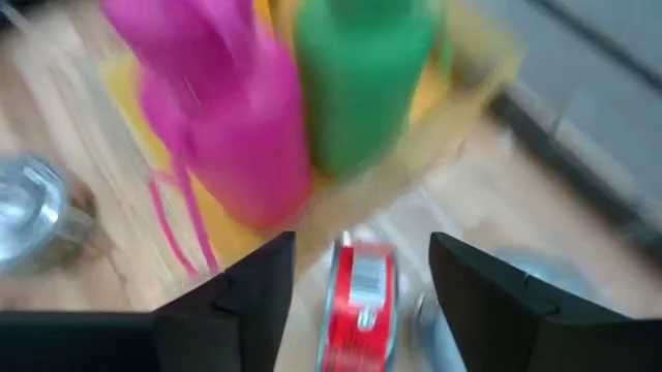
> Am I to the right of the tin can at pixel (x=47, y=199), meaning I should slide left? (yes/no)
Yes.
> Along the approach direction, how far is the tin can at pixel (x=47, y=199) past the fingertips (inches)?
Around 4.5 inches forward.
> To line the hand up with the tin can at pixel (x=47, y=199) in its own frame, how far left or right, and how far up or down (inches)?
Move 8.1 inches left and 1.3 inches down.
